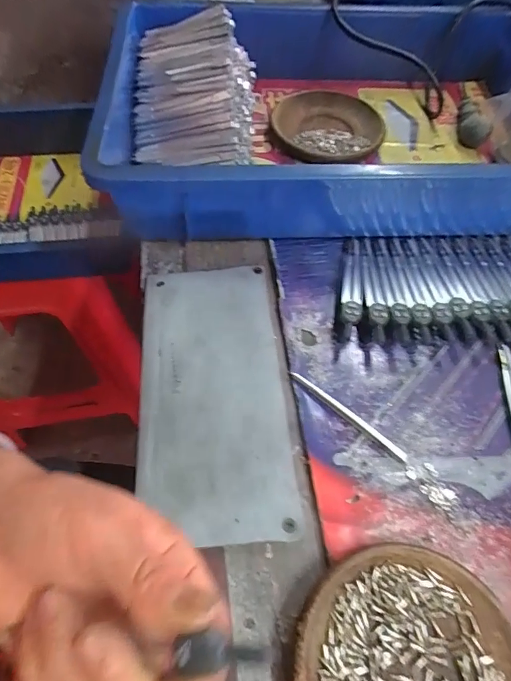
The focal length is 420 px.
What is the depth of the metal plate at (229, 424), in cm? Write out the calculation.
Endpoints: (195, 272), (224, 546)
Actual size ≈ 18.6 cm
Size in pixels = sqrt((224 - 195)^2 + (546 - 272)^2) = 276 px
Depth = focal length * actual size / size in pixels = 420 * 18.6 / 276 = 28.3 cm
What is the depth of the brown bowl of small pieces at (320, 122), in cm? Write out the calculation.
Endpoints: (269, 127), (385, 127)
Actual size ≈ 11.8 cm
Size in pixels = 385 - 269 = 116 px
Depth = focal length * actual size / size in pixels = 420 * 11.8 / 116 = 42.7 cm
